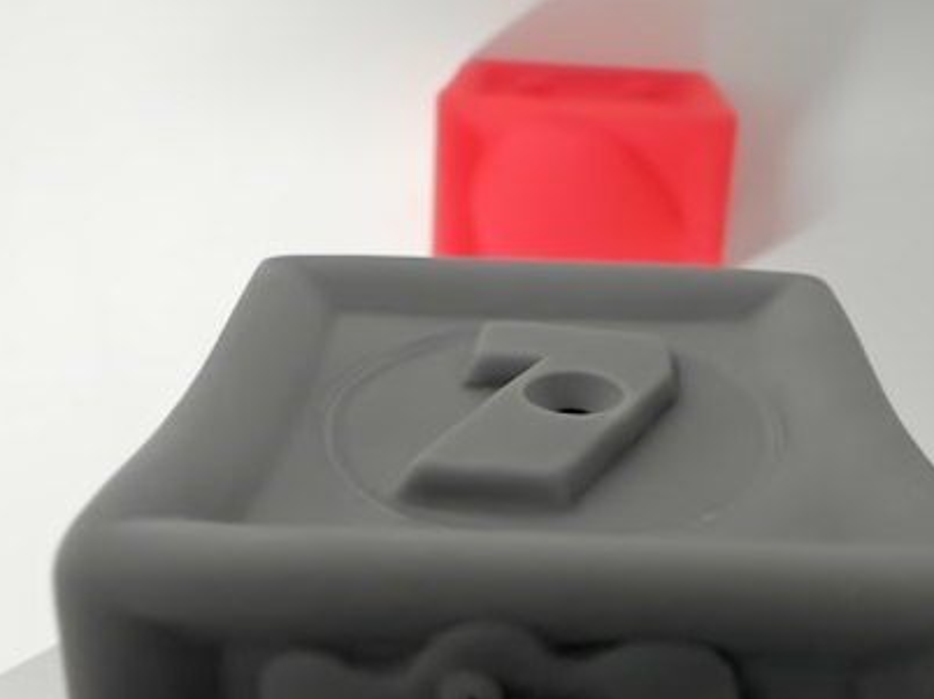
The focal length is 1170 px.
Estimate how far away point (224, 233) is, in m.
0.269
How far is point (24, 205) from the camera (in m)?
0.268
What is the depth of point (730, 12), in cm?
25.3
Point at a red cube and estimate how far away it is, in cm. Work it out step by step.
Pixel: (561, 159)
Edge pixels: (438, 156), (730, 168)
Apparent size = sqrt((730 - 438)^2 + (168 - 156)^2) = 292 px
True size: about 5.3 cm
Depth = focal length * true size / apparent size = 1170 * 5.3 / 292 = 21.2 cm
